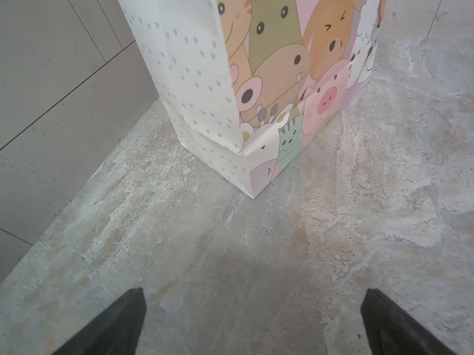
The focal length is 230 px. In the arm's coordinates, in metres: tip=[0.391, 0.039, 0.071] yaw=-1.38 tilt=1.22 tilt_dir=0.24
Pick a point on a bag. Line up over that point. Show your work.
Bag: pixel (255, 25)
Spot straight below the gripper: (264, 331)
Error right in the image ≈ 0.012 m, after correcting for the viewing angle (in raw pixels, the point is left of the landing spot)
Error up in the image ≈ 0.100 m
Image right, in the arm's axes = (cos(yaw), sin(yaw)) = (cos(-1.38), sin(-1.38)) = (0.190, -0.982)
Image up, in the arm's axes = (-sin(yaw), cos(yaw)) = (0.982, 0.190)
Move = error right * image right + error up * image up = 0.012 * (0.190, -0.982) + 0.100 * (0.982, 0.190) = (0.100, 0.007) m
New position = tip + move = (0.391, 0.039) + (0.100, 0.007) = (0.491, 0.046) m
Distance to move = sqrt(0.100^2 + 0.007^2) = 0.100 m
Lined up before the move (within 0.02 m)? 0.100 >= 0.02, so no
